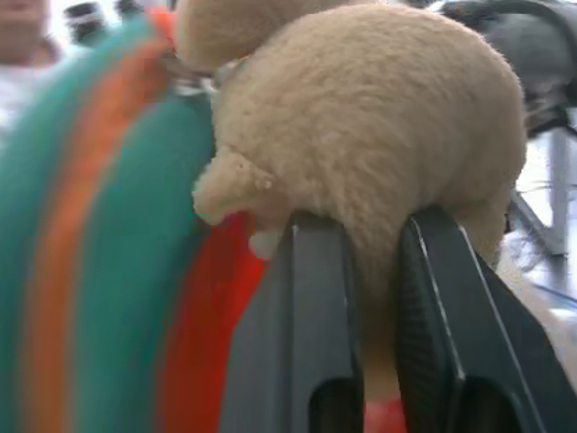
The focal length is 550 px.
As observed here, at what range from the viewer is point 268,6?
0.332ft

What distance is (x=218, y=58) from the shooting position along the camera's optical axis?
109 mm

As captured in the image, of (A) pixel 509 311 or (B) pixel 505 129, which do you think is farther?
(B) pixel 505 129

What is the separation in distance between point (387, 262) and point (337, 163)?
16 millimetres

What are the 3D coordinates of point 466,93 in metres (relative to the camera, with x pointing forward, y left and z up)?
(0.089, -0.030, 0.020)

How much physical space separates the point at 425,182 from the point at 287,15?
0.044 m

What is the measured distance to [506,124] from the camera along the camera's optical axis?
96mm

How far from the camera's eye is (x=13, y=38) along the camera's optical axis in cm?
87.0

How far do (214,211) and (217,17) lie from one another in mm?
37

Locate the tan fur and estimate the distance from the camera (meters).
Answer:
(383, 99), 0.083 meters

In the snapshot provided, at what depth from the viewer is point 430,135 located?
0.278 ft

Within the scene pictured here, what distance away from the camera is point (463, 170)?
9.1 cm

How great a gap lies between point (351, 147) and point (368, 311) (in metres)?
0.024

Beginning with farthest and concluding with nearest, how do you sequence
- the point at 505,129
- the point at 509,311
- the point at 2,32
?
the point at 2,32
the point at 505,129
the point at 509,311

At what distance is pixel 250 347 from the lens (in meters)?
0.065

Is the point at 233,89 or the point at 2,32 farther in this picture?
the point at 2,32

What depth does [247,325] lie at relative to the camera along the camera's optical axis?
0.219 ft

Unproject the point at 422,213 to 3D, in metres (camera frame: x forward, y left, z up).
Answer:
(0.083, -0.020, 0.001)
